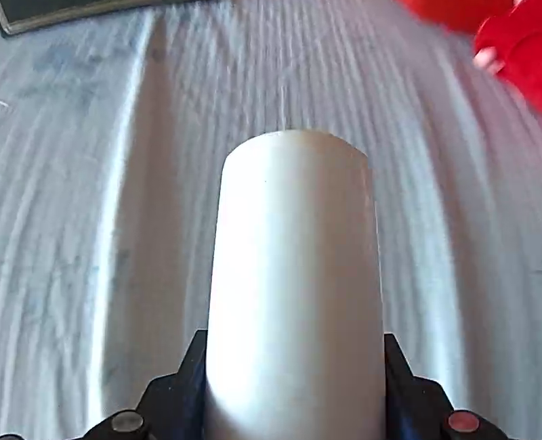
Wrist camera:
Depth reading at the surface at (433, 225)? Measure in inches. 9.4 inches
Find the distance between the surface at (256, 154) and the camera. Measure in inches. 4.5 inches
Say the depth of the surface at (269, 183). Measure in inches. 4.3 inches
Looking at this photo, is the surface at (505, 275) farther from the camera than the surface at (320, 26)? no
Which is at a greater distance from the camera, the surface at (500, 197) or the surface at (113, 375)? the surface at (500, 197)
